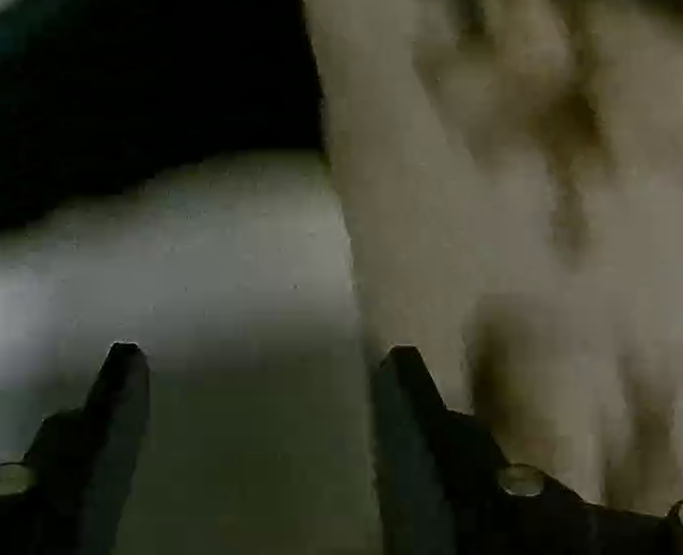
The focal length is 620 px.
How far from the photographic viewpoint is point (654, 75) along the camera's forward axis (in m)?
0.162

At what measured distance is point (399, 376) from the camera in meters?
0.106

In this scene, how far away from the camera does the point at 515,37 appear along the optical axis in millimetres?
174

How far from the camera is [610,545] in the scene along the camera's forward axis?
7.5cm

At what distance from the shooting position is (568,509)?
2.97 inches

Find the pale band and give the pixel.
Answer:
(107, 314)

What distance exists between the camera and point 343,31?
189mm

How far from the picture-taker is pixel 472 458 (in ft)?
0.283
